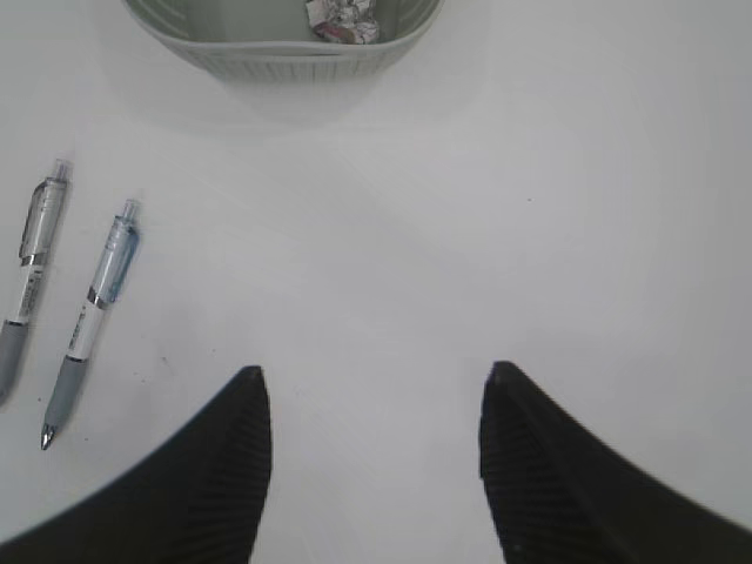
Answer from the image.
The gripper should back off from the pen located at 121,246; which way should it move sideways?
right
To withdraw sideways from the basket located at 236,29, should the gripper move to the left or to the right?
right
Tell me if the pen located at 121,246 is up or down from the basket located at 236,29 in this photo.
down
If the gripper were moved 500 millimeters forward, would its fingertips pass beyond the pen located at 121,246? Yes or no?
yes
